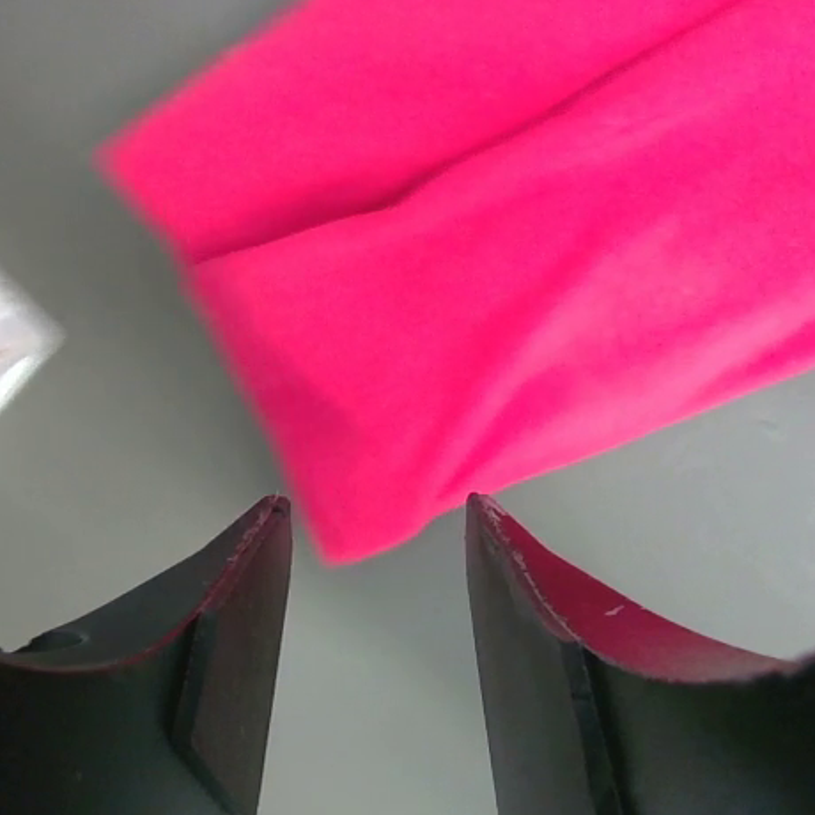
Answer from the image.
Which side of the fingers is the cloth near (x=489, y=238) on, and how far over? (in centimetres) Something like 3.3 centimetres right.
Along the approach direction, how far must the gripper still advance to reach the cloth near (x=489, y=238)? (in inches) 3.6 inches more.
